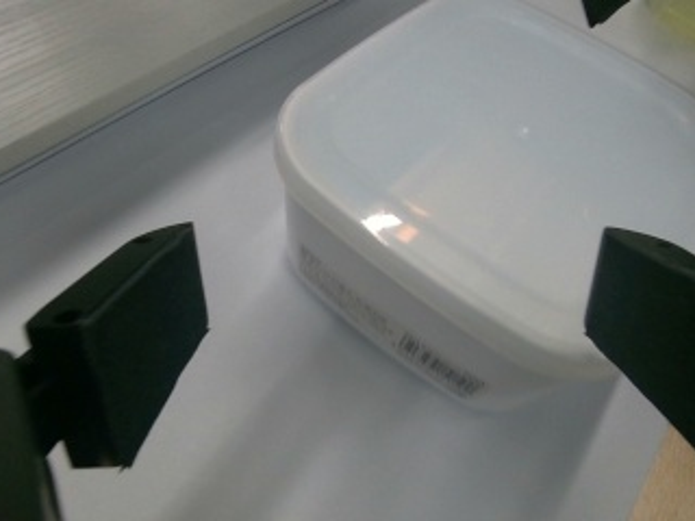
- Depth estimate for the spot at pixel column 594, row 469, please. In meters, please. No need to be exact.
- Somewhere near 0.15 meters.
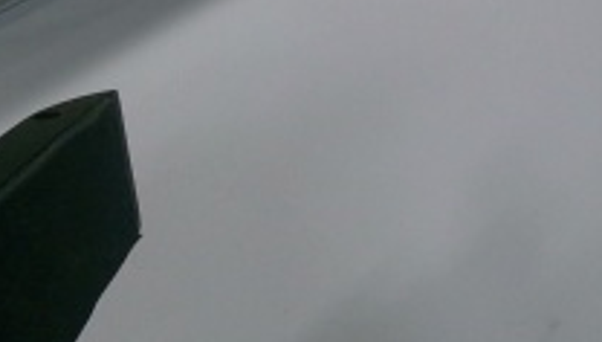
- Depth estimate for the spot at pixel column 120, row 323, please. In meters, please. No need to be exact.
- Somewhere near 0.16 meters.
